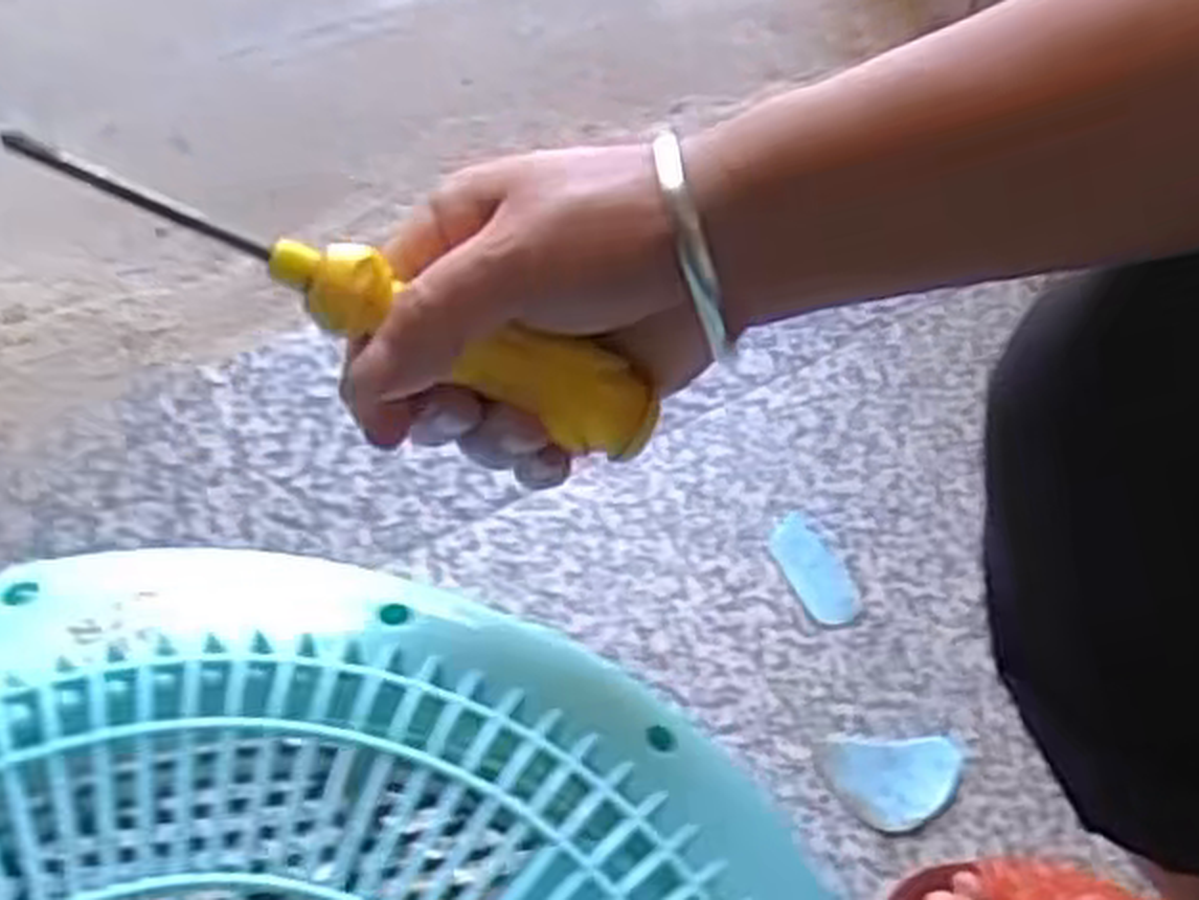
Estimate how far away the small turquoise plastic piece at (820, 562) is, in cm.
75.7
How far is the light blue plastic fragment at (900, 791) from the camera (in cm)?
68.6
